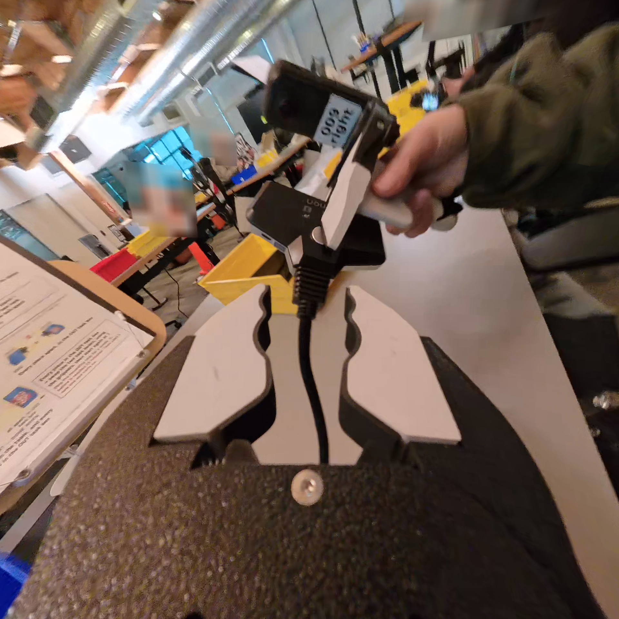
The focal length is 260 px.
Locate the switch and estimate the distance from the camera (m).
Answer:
(284,214), 0.170 m

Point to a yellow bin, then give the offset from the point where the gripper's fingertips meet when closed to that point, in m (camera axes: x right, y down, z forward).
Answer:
(241,271), offset (-0.177, -0.088, 0.532)

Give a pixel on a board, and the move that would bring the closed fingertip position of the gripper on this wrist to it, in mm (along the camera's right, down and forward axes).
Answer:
(60, 351), offset (-384, 76, 257)

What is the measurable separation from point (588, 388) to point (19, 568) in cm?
53.0

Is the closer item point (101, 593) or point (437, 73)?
point (101, 593)

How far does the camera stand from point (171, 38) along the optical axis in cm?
453.2

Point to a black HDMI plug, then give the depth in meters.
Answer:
[309,284], 0.153 meters

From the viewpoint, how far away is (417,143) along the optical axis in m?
0.191

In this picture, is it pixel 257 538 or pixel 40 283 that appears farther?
pixel 40 283

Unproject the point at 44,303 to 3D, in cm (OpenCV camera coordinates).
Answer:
(-42.5, -0.9, 41.6)

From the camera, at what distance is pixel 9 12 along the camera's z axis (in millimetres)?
3073

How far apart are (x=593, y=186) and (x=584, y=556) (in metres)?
0.284

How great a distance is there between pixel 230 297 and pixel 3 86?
21.532 ft

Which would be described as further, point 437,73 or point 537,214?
point 437,73

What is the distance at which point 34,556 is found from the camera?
0.361 metres

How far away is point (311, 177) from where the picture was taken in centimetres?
137.6

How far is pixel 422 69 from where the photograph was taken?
2737mm

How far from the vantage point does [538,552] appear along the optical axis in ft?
0.146

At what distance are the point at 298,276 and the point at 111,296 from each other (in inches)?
18.71

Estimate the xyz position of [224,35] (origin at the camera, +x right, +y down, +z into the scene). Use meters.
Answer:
(-1.576, -5.061, 4.799)

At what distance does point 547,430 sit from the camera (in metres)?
0.209
